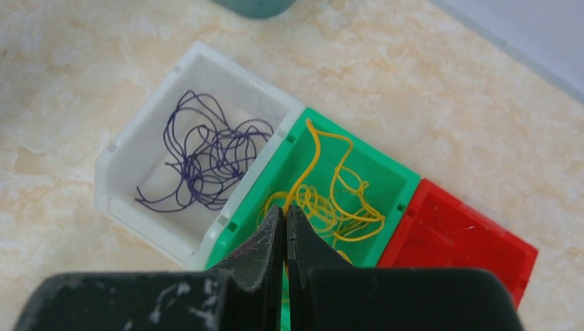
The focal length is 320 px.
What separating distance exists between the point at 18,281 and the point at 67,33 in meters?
0.27

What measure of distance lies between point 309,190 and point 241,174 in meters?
0.07

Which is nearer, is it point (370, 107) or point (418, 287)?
point (418, 287)

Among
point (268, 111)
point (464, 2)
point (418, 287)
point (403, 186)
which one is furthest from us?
point (464, 2)

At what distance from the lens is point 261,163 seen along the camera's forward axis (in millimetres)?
274

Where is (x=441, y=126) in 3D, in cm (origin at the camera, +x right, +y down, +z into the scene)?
(17.8, -4.6, 37.9)

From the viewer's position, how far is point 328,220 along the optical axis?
0.34 metres

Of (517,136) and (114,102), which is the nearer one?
(114,102)

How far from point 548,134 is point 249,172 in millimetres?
374

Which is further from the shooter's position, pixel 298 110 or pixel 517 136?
pixel 517 136

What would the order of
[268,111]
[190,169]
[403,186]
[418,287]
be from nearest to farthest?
[418,287], [403,186], [268,111], [190,169]

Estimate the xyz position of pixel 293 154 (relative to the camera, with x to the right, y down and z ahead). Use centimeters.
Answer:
(0.1, -0.9, 28.5)

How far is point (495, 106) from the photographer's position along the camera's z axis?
15.38 inches

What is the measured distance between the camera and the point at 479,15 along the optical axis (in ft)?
1.37

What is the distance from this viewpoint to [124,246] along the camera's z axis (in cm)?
32.5

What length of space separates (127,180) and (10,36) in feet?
0.80

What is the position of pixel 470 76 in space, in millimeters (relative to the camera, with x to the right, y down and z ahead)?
(226, -112, 398)

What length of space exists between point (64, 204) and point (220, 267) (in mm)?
333

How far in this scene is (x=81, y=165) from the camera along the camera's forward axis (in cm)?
34.1

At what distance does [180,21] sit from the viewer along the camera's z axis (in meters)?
0.39

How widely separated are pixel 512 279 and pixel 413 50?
278mm

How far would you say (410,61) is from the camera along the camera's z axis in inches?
15.63

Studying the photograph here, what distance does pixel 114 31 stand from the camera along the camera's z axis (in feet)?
1.25
